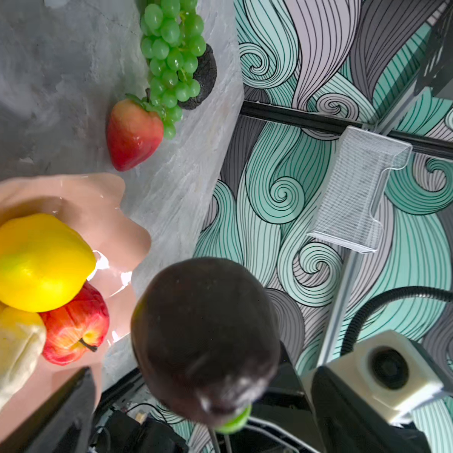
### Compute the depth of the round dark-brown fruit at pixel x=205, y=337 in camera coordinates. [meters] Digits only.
0.082

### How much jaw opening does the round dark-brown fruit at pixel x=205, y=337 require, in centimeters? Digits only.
5.0

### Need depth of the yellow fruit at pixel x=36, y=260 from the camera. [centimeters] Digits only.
15.1

